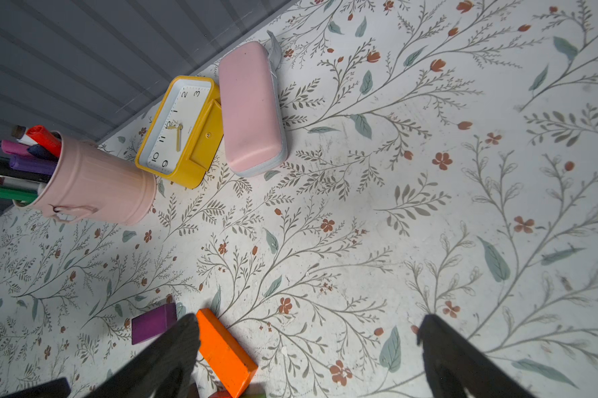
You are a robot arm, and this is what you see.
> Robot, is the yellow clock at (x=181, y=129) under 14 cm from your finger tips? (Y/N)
N
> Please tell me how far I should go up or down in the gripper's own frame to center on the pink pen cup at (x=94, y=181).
down by 2.2 cm
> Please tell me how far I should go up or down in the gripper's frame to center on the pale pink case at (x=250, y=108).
up by 5.6 cm
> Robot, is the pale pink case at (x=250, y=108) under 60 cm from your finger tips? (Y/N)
Y
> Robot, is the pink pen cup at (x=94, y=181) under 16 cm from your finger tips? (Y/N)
N
